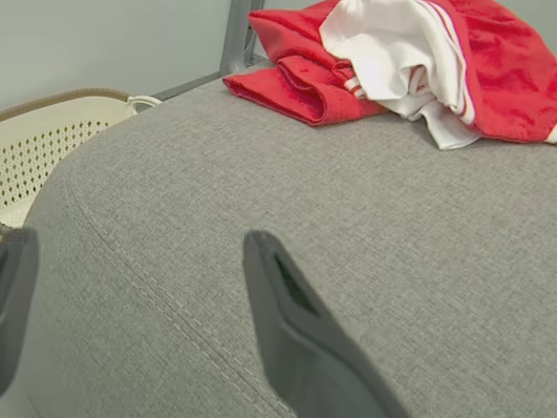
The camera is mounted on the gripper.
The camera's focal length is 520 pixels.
1. Taking the spot at (294,180) as the closer one, how much farther is the spot at (535,147)? Tell me briefly.
About 65 mm.
2. Which object lies further away from the lens, the spot at (449,155) or the spot at (175,250)? Answer in a sentence.
The spot at (449,155) is farther.
3. How distant is the spot at (535,147) from the spot at (471,149)? Answer in a sentence.
The distance is about 43 mm.
4. From the viewpoint of this shot, is the spot at (471,149) under 800 mm away? (Y/N)
Y
5. If I'm looking through this camera, how far away is the spot at (493,65)? Tell me briefly.
About 378 mm.
6. Quick sanity check: the spot at (379,44) more than 740 mm out from the camera? (Y/N)
N
7. distance from the spot at (449,155) to the spot at (175,250)? Answer in a sentence.
My estimate is 176 mm.
